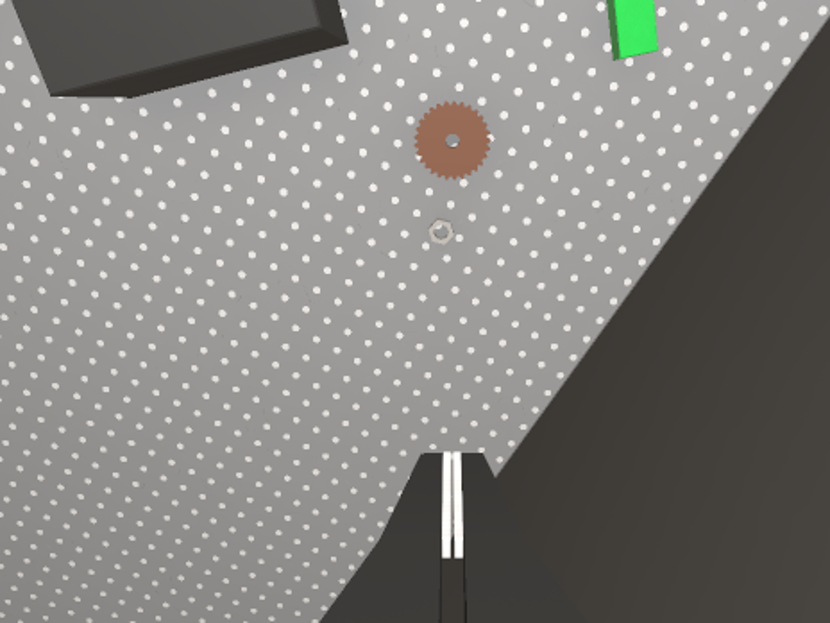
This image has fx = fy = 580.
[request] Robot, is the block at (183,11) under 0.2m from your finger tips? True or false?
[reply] false
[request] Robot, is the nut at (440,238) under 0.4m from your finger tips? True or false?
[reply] true
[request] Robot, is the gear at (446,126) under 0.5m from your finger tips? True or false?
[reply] true
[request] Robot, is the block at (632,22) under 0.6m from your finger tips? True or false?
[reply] true
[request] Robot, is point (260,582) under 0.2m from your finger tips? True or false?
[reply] false
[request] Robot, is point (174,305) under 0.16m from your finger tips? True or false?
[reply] false
